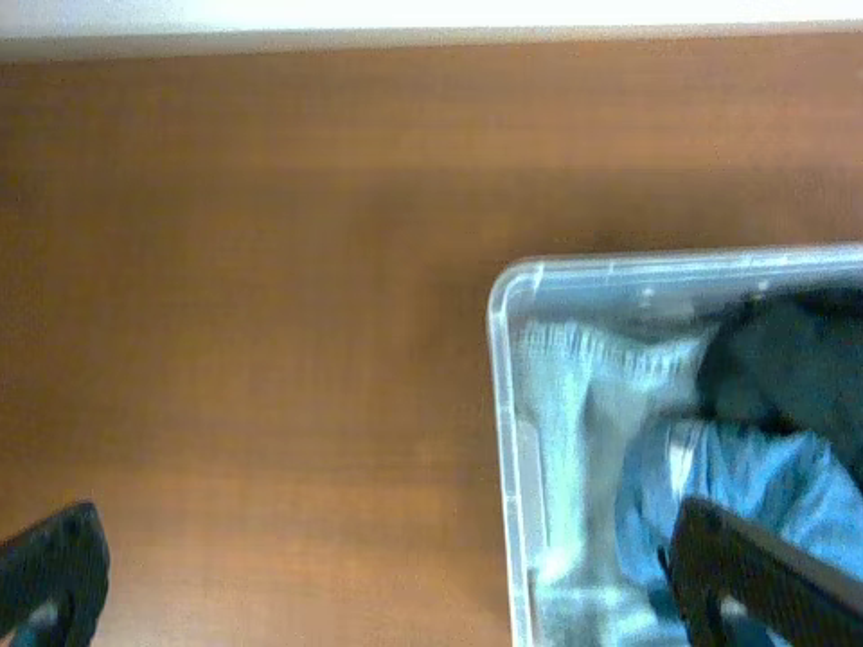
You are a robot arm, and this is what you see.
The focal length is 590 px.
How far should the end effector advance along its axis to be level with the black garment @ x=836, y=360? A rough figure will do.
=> 21 cm
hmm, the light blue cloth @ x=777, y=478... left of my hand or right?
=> right
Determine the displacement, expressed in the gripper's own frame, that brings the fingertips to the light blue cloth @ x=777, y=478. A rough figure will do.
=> right by 21 cm; down by 14 cm; forward by 18 cm
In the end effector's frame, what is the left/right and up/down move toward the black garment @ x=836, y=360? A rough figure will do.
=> right by 24 cm; down by 8 cm
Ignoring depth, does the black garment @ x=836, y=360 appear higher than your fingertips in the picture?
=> yes
